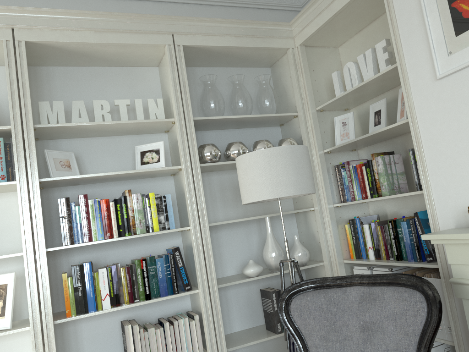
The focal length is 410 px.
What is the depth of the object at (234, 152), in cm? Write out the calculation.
Opposite edges: (224, 157), (245, 145)
Real span ≈ 17.4 cm
Span in pixels = √((245 - 224)² + (157 - 145)²) = 24 px
Distance from the camera = focal length · real span / span in pixels = 410 · 17.4 / 24 = 297.2 cm
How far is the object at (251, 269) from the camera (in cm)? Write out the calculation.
Opposite edges: (257, 263), (247, 276)
Real span ≈ 11.1 cm
Span in pixels = √((257 - 247)² + (276 - 263)²) = 16 px
Distance from the camera = focal length · real span / span in pixels = 410 · 11.1 / 16 = 284.4 cm
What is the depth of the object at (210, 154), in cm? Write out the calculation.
Opposite edges: (198, 153), (221, 153)
Real span ≈ 16.0 cm
Span in pixels = 221 - 198 = 23 px
Distance from the camera = focal length · real span / span in pixels = 410 · 16.0 / 23 = 285.2 cm
